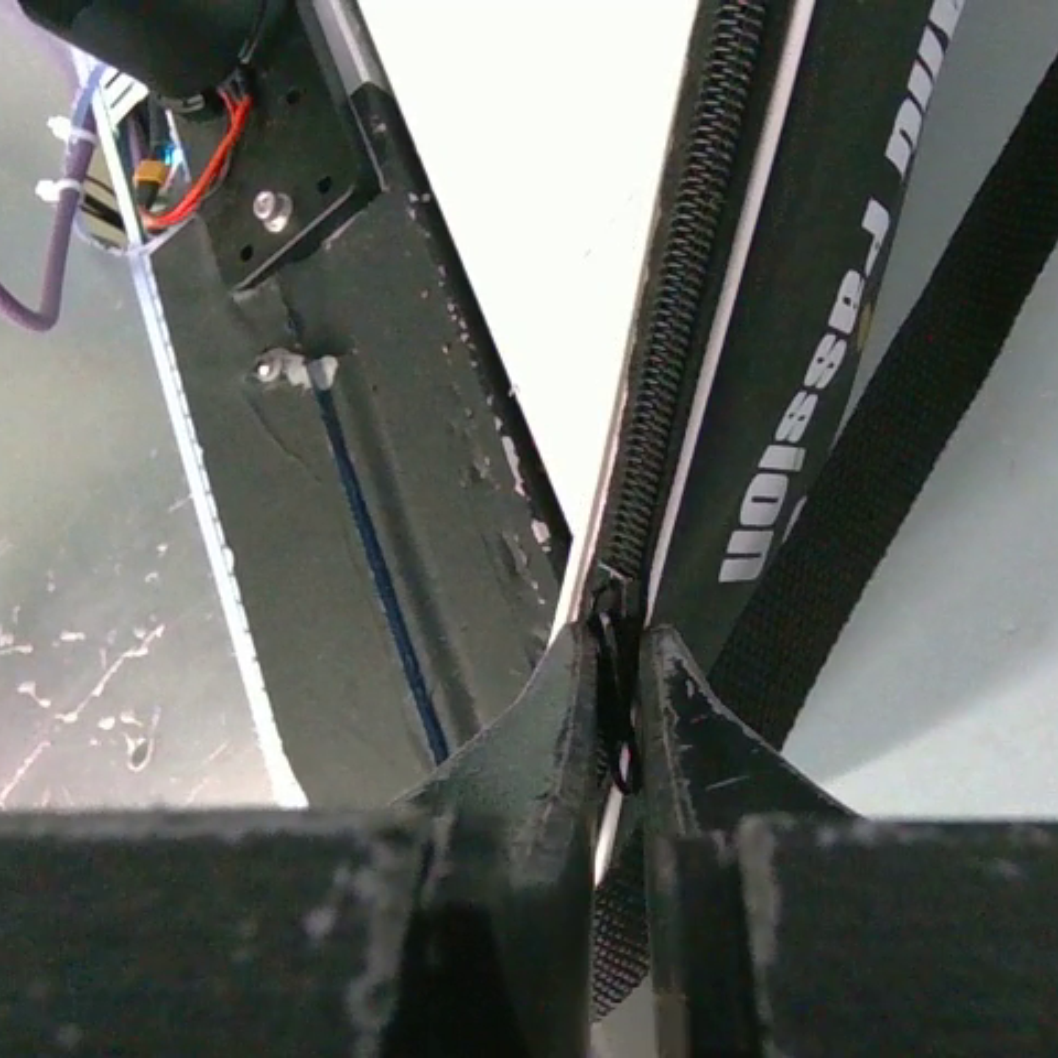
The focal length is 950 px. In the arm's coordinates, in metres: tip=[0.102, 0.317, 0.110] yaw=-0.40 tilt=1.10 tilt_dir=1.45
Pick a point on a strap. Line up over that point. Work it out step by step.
Strap: pixel (948, 342)
Spot straight below the gripper: (796, 650)
Gap right in the picture ≈ 0.037 m
Gap up in the picture ≈ 0.072 m
Picture right, in the arm's axes = (cos(yaw), sin(yaw)) = (cos(-0.40), sin(-0.40)) = (0.921, -0.389)
Picture up, in the arm's axes = (-sin(yaw), cos(yaw)) = (0.389, 0.921)
Move = gap right · picture right + gap up · picture up = 0.037 · (0.921, -0.389) + 0.072 · (0.389, 0.921) = (0.062, 0.052) m
New position = tip + move = (0.102, 0.317) + (0.062, 0.052) = (0.164, 0.369) m
Length of the move = √(0.062² + 0.052²) = 0.081 m
Lined up before the move (within 0.02 m)? 0.081 ≥ 0.02, so no
